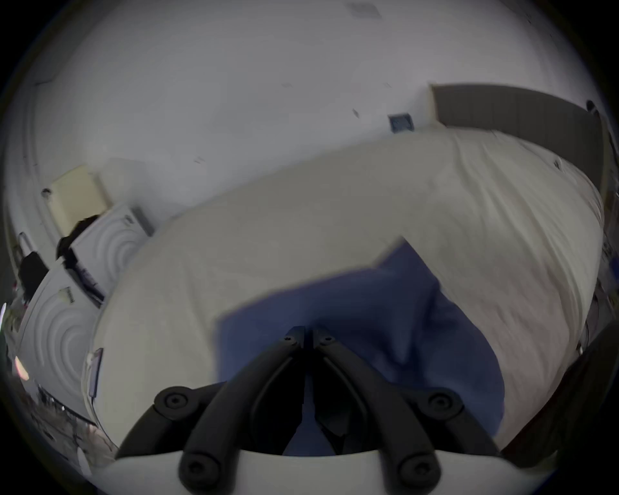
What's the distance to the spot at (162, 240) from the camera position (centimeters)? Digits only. 68.3
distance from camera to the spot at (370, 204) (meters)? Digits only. 0.320
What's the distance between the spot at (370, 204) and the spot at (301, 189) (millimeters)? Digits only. 237
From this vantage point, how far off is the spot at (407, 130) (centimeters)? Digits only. 93.0
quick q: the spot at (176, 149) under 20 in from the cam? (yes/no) No.
